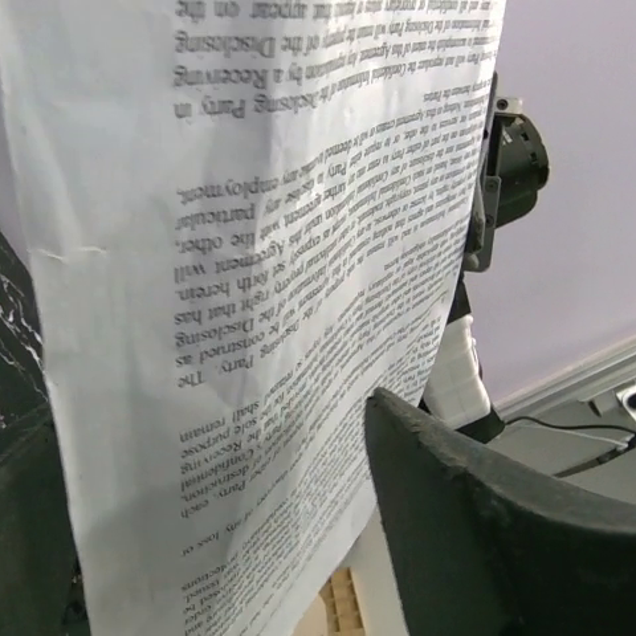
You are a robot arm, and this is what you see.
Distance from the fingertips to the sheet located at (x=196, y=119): 8.0cm.
